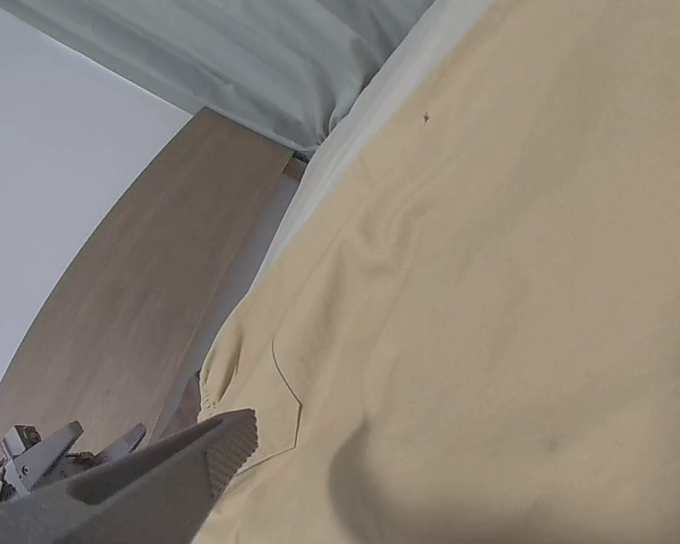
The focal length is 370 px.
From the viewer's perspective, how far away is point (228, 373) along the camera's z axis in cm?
34.9

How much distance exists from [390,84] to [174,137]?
909 mm

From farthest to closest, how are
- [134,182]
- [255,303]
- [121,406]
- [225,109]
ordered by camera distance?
1. [225,109]
2. [134,182]
3. [121,406]
4. [255,303]

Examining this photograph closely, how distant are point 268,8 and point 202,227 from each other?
690 mm

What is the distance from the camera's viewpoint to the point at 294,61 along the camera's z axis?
3.616 feet

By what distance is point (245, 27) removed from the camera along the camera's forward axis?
3.434ft

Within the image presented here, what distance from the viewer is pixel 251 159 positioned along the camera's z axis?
4.244 ft

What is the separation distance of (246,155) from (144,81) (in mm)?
516

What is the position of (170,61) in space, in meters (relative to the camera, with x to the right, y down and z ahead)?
(-0.650, -0.731, 1.199)

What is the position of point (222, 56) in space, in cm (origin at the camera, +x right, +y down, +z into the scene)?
(-43.4, -71.6, 115.6)

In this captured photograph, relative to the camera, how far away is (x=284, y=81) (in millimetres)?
1176

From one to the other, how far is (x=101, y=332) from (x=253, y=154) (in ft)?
2.487

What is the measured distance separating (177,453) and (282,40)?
125.0 cm

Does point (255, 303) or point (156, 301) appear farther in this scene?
point (156, 301)

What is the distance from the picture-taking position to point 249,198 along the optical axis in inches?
48.30

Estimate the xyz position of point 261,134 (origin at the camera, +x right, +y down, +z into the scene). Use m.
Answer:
(-0.304, -0.500, 1.336)

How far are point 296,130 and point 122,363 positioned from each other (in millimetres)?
931

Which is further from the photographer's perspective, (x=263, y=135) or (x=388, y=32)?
(x=263, y=135)

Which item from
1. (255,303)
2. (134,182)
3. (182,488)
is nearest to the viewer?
(182,488)

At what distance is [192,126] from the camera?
49.53 inches

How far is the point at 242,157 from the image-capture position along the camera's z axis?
1285 millimetres

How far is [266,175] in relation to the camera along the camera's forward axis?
1.291 metres

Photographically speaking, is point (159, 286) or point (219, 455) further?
point (159, 286)
